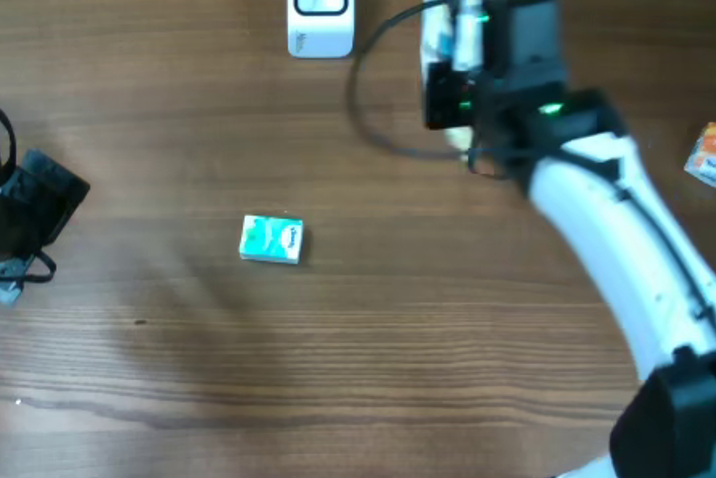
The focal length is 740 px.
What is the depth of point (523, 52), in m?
0.579
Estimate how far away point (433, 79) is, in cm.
70.5
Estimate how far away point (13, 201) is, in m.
0.633
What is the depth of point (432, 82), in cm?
70.6
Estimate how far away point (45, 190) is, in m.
0.666
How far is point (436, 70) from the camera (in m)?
0.701
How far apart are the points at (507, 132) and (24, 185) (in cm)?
42.0
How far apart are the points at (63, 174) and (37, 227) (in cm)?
6.1
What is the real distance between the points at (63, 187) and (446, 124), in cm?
37.4
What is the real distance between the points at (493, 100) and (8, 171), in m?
0.433
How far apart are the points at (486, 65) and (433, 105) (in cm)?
10.2
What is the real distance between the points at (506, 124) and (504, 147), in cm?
1.7
